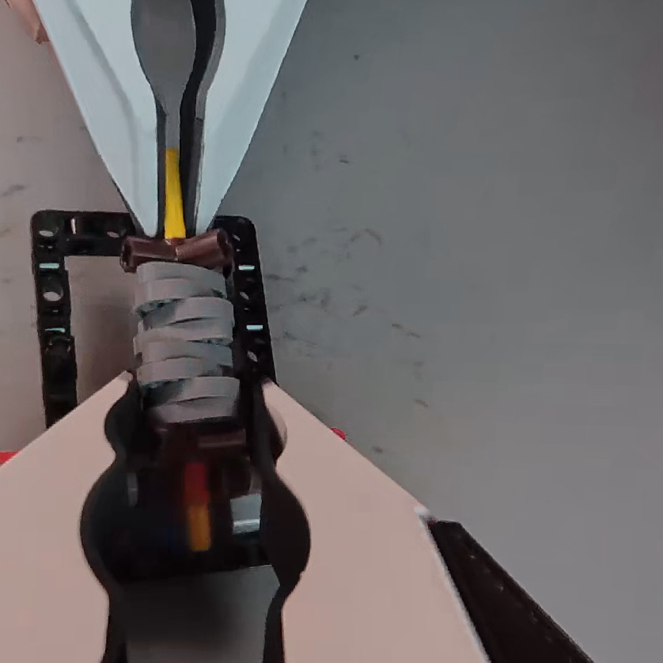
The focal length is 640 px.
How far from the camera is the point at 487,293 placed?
202 mm

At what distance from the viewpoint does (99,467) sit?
9.7cm

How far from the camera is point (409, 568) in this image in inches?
3.38

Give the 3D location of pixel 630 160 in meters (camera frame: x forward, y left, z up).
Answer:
(0.239, -0.089, 0.049)

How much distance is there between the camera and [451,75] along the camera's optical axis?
0.766 ft

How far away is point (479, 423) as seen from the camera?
0.183m

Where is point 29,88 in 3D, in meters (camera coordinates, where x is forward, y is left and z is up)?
(0.187, 0.088, 0.069)

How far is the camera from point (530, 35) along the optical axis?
0.821 ft

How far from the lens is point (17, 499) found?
8.7 cm

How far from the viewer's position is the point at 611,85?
251 mm

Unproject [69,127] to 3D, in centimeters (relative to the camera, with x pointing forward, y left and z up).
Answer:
(18.5, 7.6, 5.7)

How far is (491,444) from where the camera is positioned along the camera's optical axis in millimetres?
182
